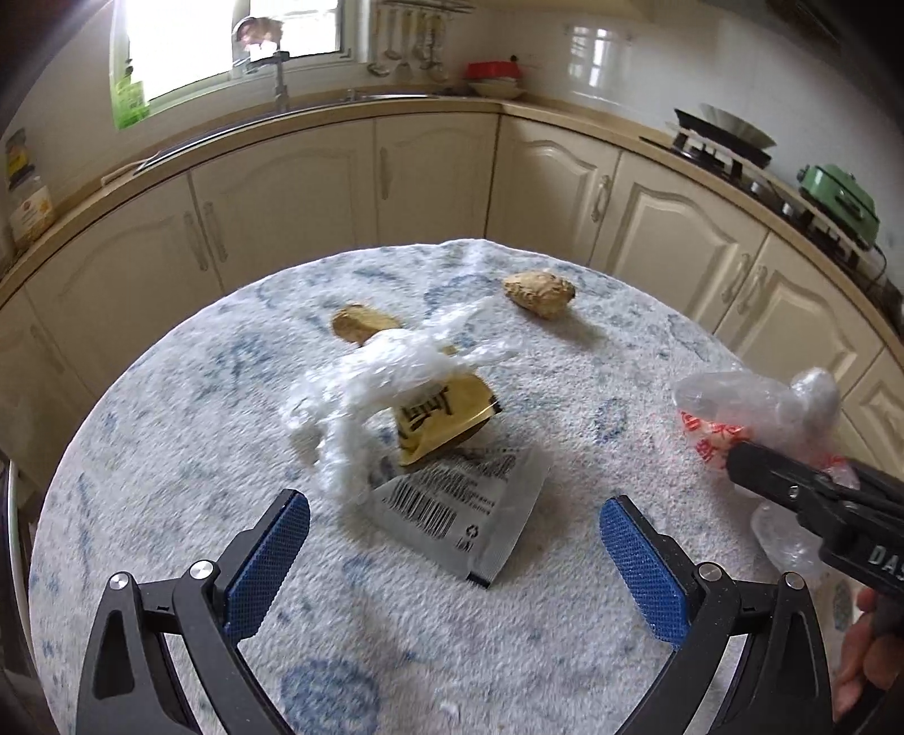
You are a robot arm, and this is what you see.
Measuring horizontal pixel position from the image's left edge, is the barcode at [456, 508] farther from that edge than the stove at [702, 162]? no
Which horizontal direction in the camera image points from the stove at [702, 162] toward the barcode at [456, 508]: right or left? left
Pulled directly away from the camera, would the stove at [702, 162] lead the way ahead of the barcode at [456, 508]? yes
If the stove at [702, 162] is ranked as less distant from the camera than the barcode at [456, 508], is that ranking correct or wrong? wrong
